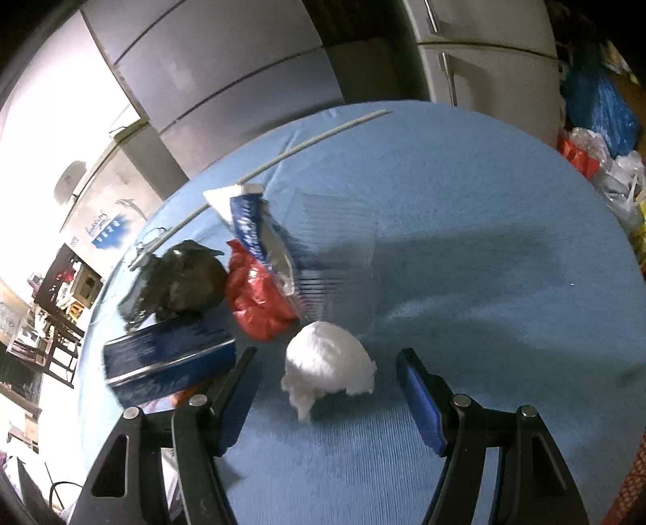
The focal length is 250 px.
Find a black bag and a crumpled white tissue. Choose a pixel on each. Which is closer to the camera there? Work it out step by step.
Black bag: at (178, 279), depth: about 15.3 cm
Crumpled white tissue: at (327, 360), depth: about 10.4 cm
Compare the depths: 10.4 < 15.3
Closer to the camera: crumpled white tissue
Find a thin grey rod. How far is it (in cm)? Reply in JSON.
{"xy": [283, 155], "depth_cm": 37.0}
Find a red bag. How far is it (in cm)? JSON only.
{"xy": [254, 299], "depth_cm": 15.0}
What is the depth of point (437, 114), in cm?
30.9
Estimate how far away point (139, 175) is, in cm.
71.3
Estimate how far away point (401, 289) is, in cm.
16.1
